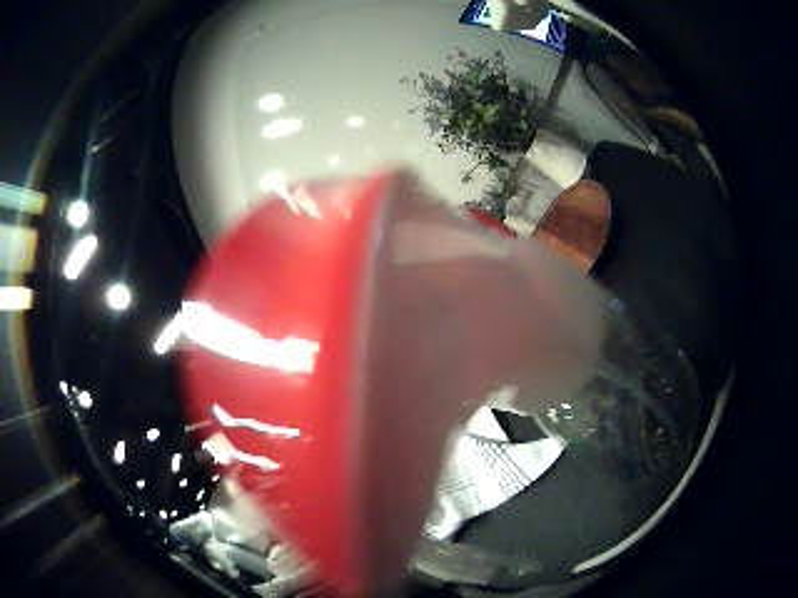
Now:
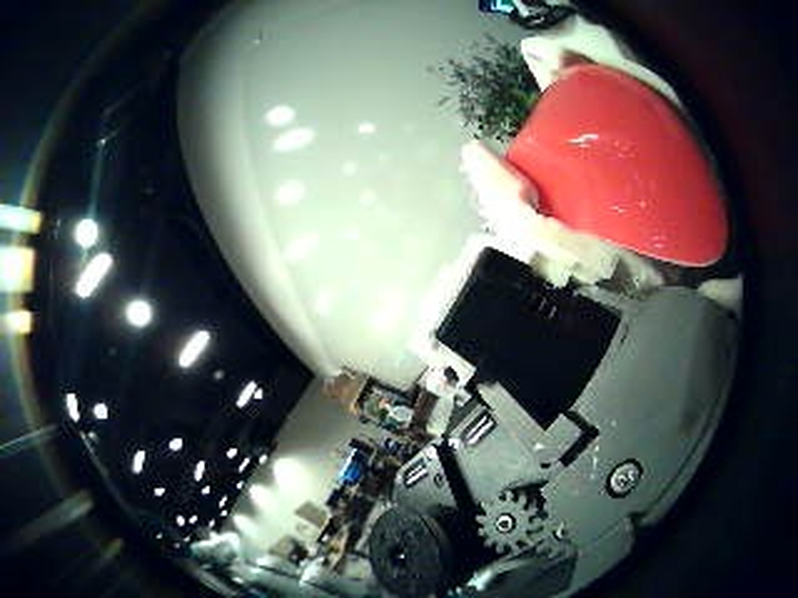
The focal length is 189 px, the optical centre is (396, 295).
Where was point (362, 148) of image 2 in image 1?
[344, 142]
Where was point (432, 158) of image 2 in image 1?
[406, 157]
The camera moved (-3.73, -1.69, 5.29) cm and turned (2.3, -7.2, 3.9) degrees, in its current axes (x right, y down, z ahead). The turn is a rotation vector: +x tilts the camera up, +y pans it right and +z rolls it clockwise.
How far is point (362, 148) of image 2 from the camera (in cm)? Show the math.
In image 1: (344, 142)
Lens distortion: too large to triangulate
Depth by eye: about 52.2 cm
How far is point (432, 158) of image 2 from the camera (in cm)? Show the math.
In image 1: (406, 157)
Lens distortion: too large to triangulate
Depth by eye: about 46.9 cm
